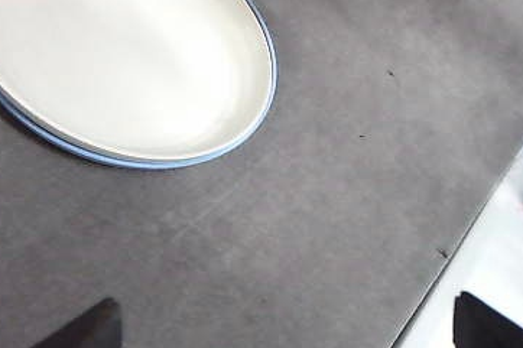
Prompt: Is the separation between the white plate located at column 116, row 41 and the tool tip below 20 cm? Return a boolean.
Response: false

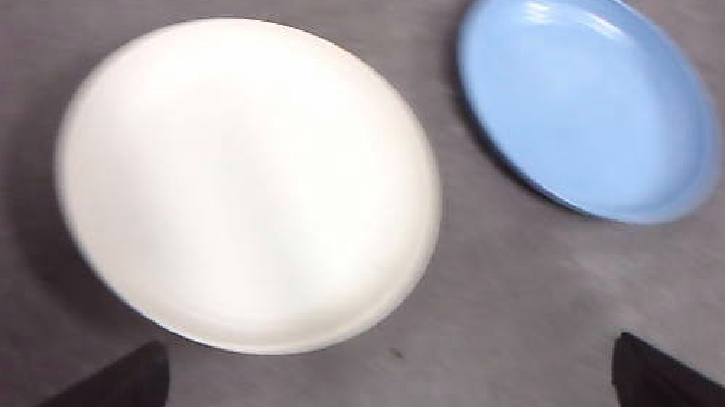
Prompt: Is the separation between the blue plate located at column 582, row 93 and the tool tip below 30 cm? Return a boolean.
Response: false

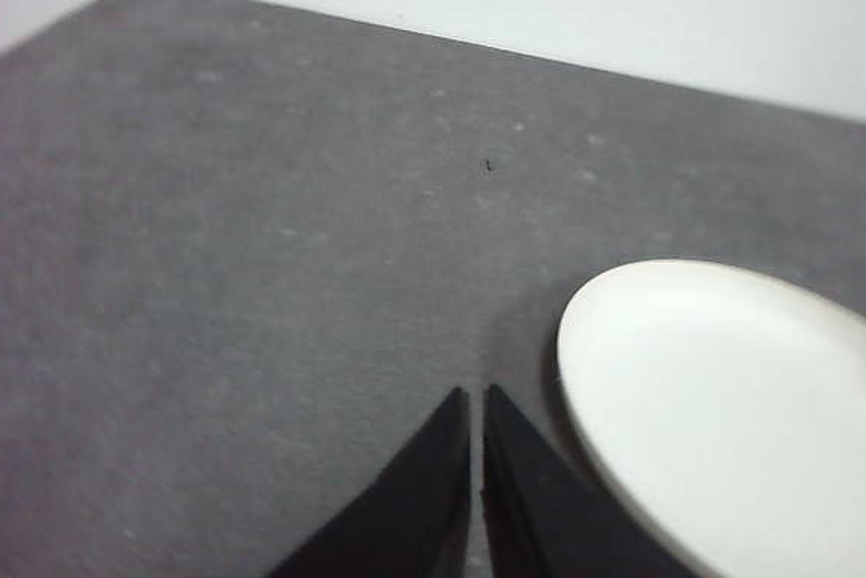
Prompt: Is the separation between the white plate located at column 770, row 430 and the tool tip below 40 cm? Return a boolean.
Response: true

